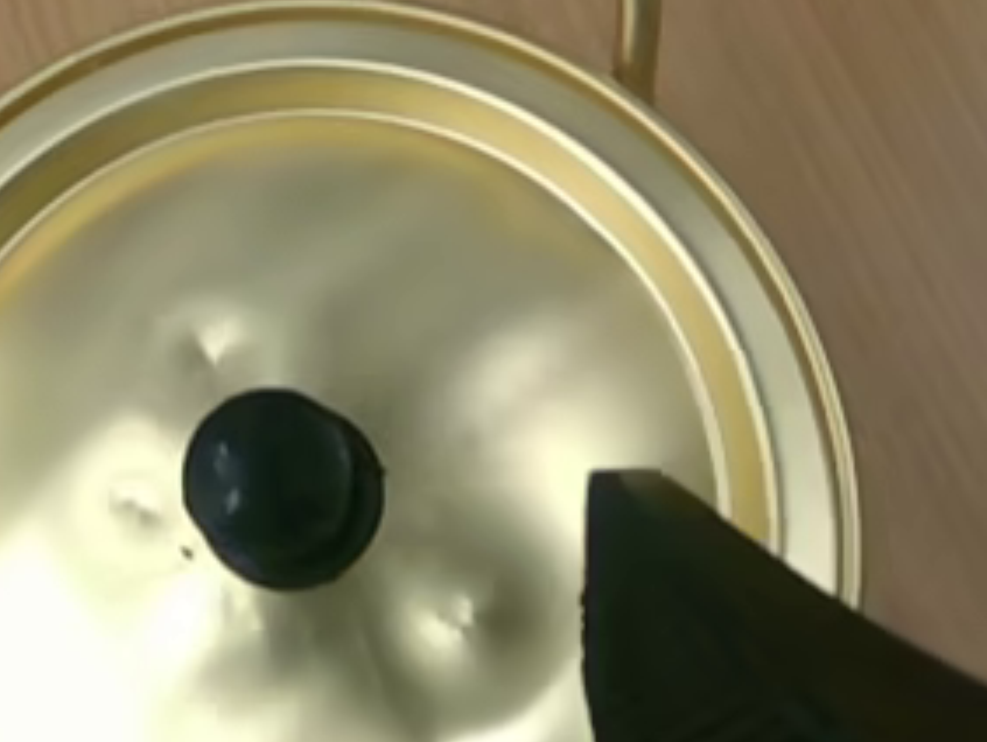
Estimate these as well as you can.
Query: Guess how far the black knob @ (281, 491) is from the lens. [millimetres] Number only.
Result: 185
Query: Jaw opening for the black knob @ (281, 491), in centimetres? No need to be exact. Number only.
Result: 3
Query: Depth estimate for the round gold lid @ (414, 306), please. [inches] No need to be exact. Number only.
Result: 9
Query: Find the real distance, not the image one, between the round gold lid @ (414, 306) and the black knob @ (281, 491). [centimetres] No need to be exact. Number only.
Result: 5
